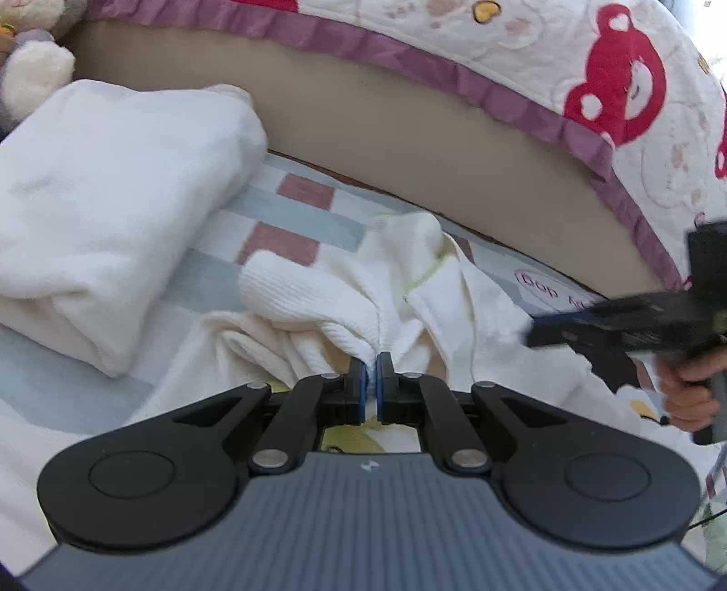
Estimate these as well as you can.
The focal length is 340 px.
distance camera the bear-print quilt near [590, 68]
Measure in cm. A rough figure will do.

Estimated at 32cm.

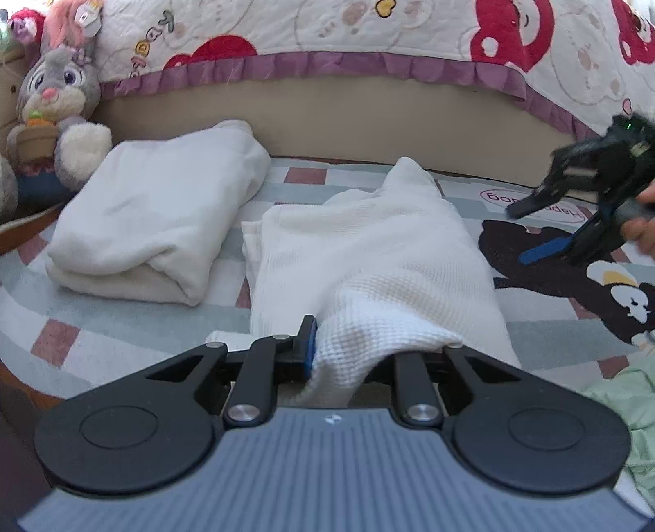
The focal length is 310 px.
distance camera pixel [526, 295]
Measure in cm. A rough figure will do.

Estimated at 32cm.

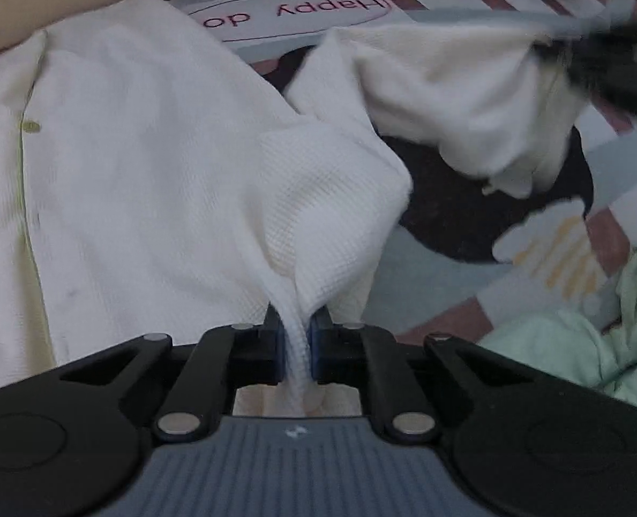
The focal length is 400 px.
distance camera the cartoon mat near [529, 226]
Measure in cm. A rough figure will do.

Estimated at 28cm.

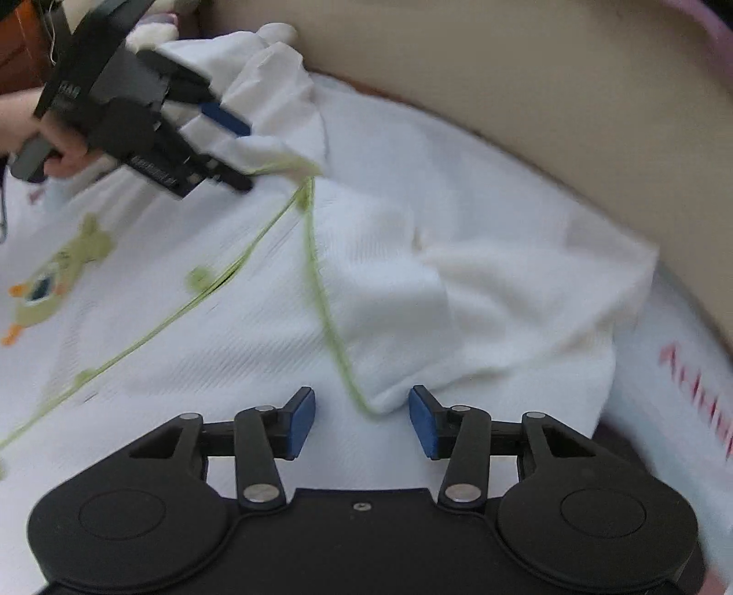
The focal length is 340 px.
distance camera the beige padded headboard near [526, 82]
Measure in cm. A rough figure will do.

Estimated at 21cm.

